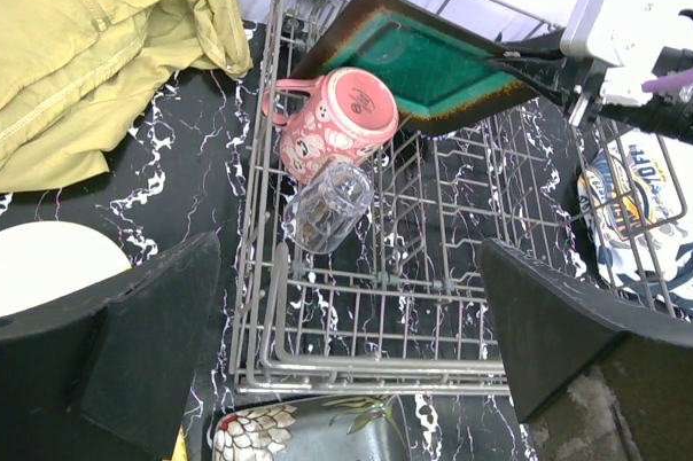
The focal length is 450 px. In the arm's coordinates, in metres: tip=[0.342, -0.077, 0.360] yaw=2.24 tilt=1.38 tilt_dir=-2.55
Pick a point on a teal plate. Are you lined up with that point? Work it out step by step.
Teal plate: at (433, 64)
Spot straight below the gripper: (218, 366)
Gap right in the picture ≈ 0.130 m
Gap up in the picture ≈ 0.250 m
Picture right, in the arm's axes = (cos(yaw), sin(yaw)) = (cos(2.24), sin(2.24)) = (-0.620, 0.784)
Picture up, in the arm's axes = (-sin(yaw), cos(yaw)) = (-0.784, -0.620)
Move = gap right × picture right + gap up × picture up = 0.130 × (-0.620, 0.784) + 0.250 × (-0.784, -0.620) = (-0.277, -0.053) m
Target = tip + move = (0.342, -0.077) + (-0.277, -0.053) = (0.065, -0.130) m
Distance to move = √((-0.277)² + (-0.053)²) = 0.282 m
Lined up (within 0.02 m)? 0.282 ≥ 0.02, so no
